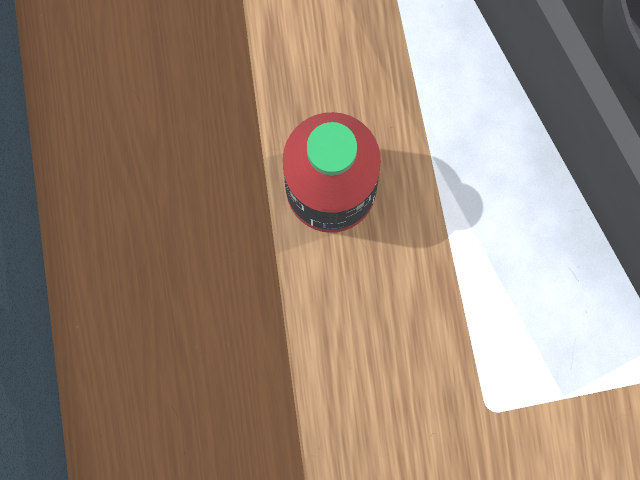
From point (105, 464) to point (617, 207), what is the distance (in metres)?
0.927

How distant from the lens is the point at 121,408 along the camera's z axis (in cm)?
203.9

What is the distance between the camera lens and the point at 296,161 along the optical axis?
1.203m

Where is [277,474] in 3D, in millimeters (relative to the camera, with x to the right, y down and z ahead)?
(-44, 241, 2029)

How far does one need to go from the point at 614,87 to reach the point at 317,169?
10.09 inches

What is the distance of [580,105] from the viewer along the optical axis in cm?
119.3

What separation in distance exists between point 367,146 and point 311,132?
0.117ft

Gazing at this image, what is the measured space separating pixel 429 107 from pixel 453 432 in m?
0.219

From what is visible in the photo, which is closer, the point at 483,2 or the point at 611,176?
the point at 611,176

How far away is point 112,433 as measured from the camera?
203.5 cm

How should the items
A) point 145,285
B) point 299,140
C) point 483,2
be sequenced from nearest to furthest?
point 299,140, point 483,2, point 145,285

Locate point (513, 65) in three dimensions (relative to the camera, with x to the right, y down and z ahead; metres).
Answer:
(0.130, -0.117, 1.323)

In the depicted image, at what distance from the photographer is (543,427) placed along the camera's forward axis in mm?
1300

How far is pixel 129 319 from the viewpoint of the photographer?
2051 mm

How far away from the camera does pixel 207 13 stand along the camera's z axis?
2.095m

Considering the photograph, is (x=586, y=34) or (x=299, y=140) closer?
(x=299, y=140)

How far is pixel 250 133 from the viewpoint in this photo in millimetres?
2077

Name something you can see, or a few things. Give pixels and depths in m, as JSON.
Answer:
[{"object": "bottle", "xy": [331, 171], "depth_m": 1.171}]
